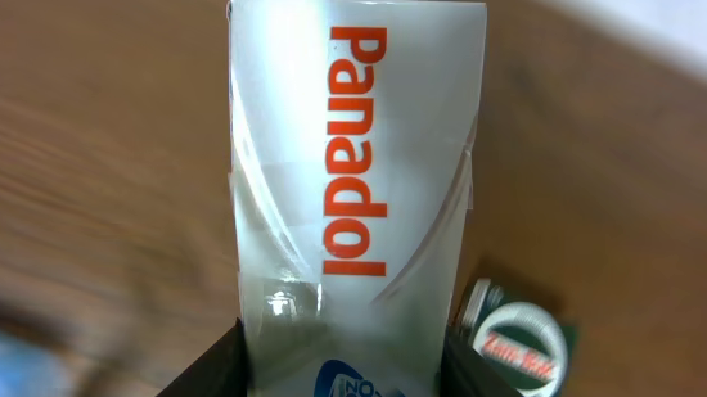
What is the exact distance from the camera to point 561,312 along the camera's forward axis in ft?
0.889

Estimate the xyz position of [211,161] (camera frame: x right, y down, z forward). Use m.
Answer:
(-0.082, -0.021, 0.239)

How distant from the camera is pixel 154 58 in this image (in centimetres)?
24.2

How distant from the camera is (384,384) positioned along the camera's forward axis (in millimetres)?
83

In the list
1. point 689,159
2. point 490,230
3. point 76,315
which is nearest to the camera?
point 76,315

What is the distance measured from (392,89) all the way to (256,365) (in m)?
0.062

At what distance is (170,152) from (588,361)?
11.39 inches

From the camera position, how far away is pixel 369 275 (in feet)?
0.270

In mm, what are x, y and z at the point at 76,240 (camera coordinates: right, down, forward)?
(-147, 22, 215)

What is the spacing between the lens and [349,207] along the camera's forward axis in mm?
82

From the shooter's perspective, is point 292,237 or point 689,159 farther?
point 689,159

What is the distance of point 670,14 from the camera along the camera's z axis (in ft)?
1.081

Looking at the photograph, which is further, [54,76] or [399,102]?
[54,76]

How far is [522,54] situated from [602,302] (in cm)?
18.0

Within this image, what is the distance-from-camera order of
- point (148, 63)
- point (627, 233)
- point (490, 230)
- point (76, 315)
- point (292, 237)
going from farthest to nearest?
1. point (627, 233)
2. point (490, 230)
3. point (148, 63)
4. point (76, 315)
5. point (292, 237)

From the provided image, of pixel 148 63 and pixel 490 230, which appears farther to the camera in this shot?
pixel 490 230

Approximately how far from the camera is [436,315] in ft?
0.281

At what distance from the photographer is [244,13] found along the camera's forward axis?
8.2 centimetres

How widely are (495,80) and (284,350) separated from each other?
0.264 meters

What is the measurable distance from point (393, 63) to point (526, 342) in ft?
0.658

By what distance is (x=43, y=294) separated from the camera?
0.679 ft

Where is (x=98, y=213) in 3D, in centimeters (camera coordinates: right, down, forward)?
(-13.8, 0.8, 22.0)

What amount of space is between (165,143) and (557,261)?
0.256 metres
